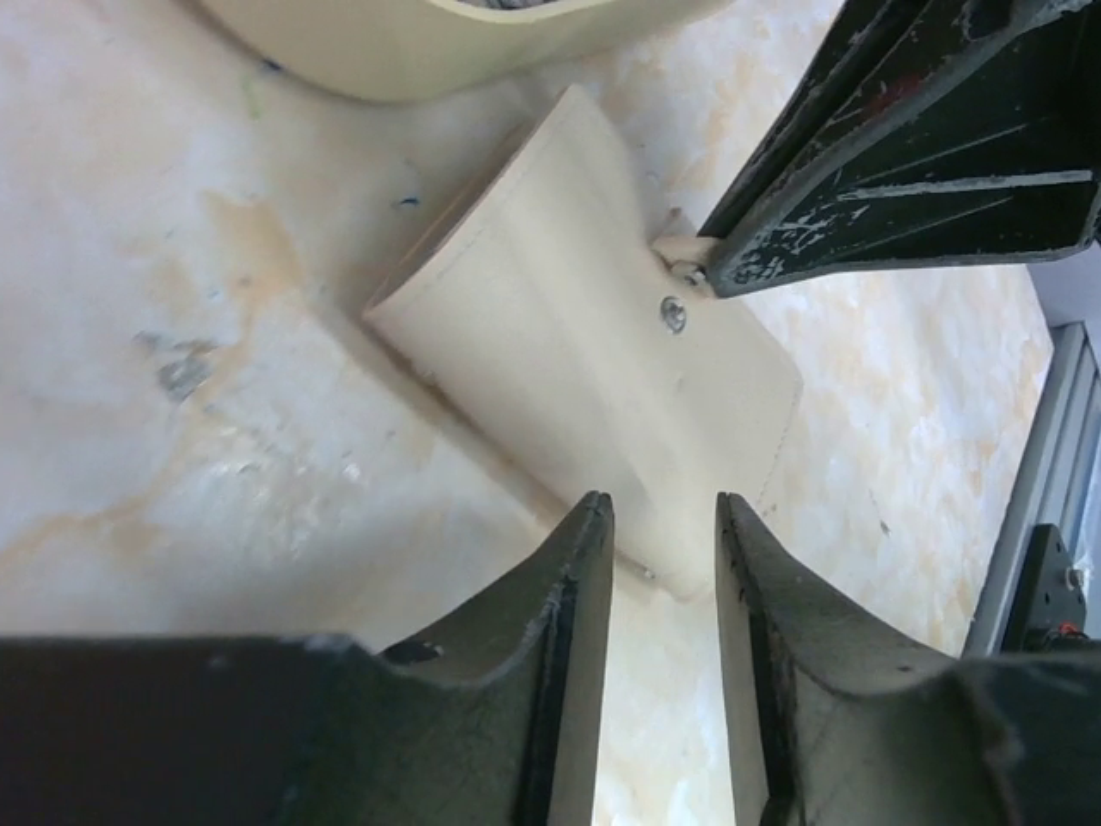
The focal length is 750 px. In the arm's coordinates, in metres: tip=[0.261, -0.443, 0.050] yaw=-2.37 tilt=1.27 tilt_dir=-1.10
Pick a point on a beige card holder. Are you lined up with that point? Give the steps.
Beige card holder: pixel (637, 412)
Spot straight below the gripper: (552, 526)
Gap right in the picture ≈ 0.005 m
Gap up in the picture ≈ 0.023 m
Picture right, in the arm's axes = (cos(yaw), sin(yaw)) = (cos(-2.37), sin(-2.37)) = (-0.717, -0.697)
Picture up, in the arm's axes = (-sin(yaw), cos(yaw)) = (0.697, -0.717)
Move = gap right * picture right + gap up * picture up = 0.005 * (-0.717, -0.697) + 0.023 * (0.697, -0.717) = (0.012, -0.020) m
Target = tip + move = (0.261, -0.443) + (0.012, -0.020) = (0.273, -0.463) m
Distance to move = sqrt(0.012^2 + (-0.020)^2) = 0.023 m
Lined up (within 0.02 m)? 0.023 >= 0.02, so no
